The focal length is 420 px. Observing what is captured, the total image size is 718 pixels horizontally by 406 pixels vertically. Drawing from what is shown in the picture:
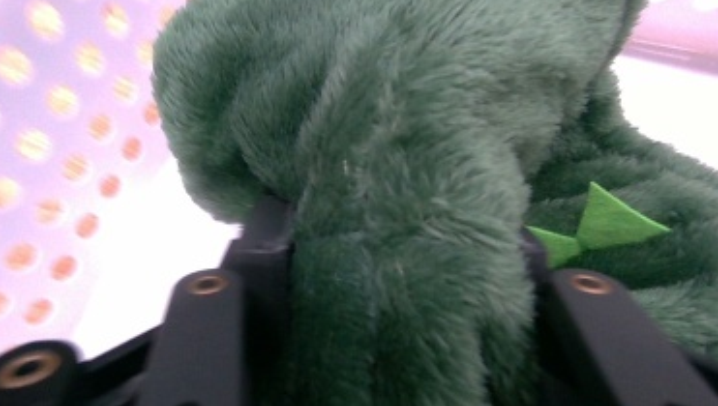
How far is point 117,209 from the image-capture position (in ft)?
0.53

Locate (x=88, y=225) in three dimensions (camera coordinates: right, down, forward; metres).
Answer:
(-0.109, 0.009, 0.162)

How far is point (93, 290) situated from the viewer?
15.4cm

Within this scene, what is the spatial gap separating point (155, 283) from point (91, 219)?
4.1cm

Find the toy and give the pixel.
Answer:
(393, 155)

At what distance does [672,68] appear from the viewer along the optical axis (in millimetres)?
152

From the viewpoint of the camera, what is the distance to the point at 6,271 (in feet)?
0.52

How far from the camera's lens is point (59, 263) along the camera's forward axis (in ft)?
0.52

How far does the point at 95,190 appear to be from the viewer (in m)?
0.17

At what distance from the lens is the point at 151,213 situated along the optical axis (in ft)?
0.53

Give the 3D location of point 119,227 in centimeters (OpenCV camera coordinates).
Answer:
(-9.5, 1.0, 16.1)

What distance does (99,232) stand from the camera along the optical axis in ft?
0.53
